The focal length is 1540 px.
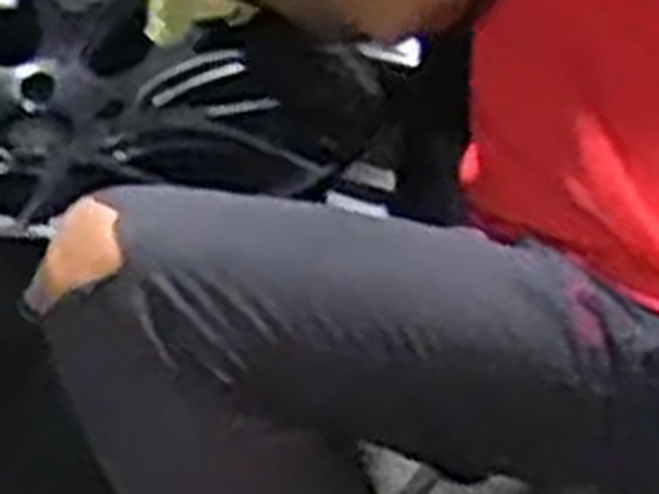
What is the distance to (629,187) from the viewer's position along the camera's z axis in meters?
0.887

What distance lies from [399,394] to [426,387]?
0.016m

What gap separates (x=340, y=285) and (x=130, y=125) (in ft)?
1.039

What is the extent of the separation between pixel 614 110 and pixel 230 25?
0.382m

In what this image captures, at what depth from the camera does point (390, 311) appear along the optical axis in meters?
0.856

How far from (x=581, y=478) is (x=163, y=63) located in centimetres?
46.7

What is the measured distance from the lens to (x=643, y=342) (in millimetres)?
881

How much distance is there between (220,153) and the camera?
1036mm

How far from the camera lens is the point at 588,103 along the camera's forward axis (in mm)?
885

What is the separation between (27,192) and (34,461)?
0.651ft

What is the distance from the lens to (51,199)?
100.8 centimetres

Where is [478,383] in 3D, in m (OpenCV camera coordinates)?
(0.082, 0.075, 0.870)

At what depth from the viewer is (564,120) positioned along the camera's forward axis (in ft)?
2.962

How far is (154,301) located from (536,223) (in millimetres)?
271

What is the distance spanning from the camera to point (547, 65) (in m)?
0.888

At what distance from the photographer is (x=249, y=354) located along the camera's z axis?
832mm

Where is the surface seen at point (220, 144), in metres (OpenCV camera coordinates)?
(-0.074, -0.070, 1.043)

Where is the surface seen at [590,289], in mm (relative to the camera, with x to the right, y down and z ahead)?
(147, 24, 892)
